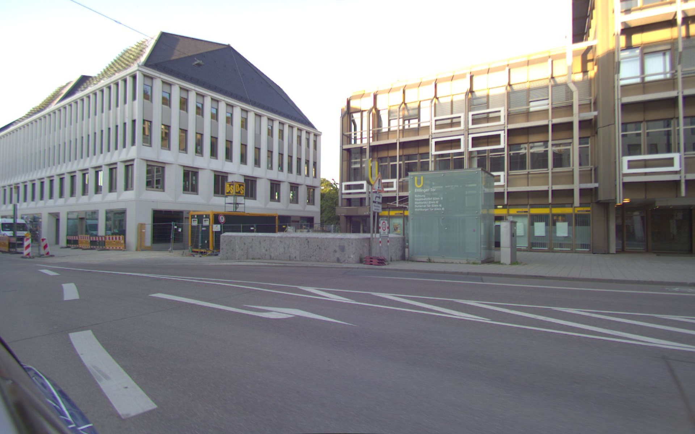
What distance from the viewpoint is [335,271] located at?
41.2ft

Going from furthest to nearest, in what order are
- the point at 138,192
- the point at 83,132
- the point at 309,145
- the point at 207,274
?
1. the point at 309,145
2. the point at 83,132
3. the point at 138,192
4. the point at 207,274

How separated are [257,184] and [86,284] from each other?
87.9 feet

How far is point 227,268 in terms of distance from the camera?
45.5 ft

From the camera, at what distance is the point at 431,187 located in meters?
16.9

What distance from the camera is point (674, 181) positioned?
18159mm

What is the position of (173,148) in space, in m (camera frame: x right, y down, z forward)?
(-13.31, -5.20, 28.47)

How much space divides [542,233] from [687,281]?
45.1ft

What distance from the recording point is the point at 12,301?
733cm

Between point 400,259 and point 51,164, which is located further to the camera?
point 51,164

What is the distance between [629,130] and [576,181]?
4.00m

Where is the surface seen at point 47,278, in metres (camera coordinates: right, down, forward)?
(-9.05, 1.88, 11.10)

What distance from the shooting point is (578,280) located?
10811 millimetres

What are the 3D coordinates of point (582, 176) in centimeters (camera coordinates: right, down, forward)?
(1477, -236, 2222)

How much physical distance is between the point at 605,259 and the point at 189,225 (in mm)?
28486

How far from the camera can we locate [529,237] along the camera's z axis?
23.7 metres

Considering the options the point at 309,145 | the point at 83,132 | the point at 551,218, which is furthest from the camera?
the point at 309,145

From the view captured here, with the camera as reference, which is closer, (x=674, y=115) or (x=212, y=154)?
(x=674, y=115)

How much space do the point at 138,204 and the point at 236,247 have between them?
1262cm

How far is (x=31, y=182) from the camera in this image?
128ft

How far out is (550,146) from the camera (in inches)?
875

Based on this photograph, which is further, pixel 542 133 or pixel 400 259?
pixel 542 133

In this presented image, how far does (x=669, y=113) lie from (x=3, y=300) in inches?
1060
